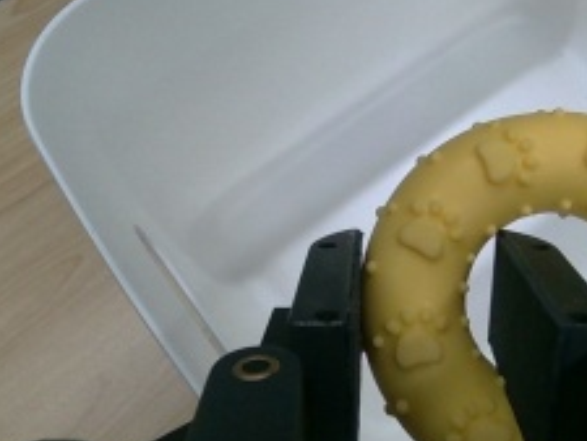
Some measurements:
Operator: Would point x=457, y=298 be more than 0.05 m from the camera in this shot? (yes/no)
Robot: Yes
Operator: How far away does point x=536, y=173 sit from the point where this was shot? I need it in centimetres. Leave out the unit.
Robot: 7.6
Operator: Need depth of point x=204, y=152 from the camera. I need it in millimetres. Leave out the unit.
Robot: 277
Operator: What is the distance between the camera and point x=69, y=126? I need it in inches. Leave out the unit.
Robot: 7.5
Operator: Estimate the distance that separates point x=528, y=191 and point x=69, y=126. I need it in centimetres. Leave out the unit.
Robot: 15.5
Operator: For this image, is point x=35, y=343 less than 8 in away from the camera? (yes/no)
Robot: No
